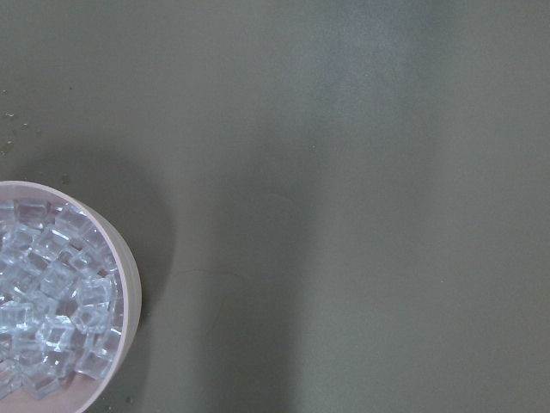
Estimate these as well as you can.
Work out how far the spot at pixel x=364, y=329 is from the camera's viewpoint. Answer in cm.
37.1 cm
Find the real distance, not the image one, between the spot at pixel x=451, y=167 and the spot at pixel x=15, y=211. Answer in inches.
15.6 in
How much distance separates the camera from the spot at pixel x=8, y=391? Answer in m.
0.343 m
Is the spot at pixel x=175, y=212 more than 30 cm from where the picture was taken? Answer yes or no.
yes
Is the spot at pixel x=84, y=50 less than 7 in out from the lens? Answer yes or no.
no
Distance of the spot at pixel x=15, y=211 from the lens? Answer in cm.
34.8 cm
